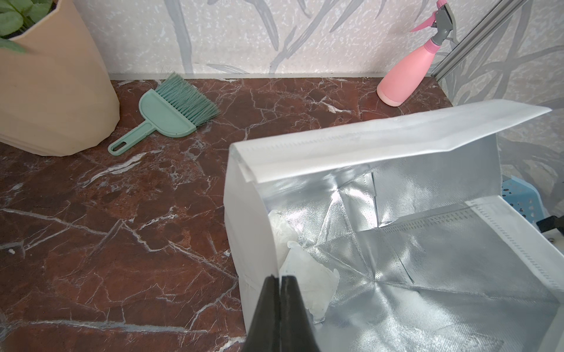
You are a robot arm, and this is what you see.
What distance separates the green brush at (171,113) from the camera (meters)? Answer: 0.387 meters
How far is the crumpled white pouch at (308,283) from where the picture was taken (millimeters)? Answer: 303 millimeters
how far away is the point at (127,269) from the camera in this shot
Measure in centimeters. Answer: 28.2 centimeters
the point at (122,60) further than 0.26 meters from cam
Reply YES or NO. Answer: YES
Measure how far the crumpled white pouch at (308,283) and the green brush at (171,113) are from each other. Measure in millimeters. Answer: 382 millimeters
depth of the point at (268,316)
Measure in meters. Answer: 0.070 meters
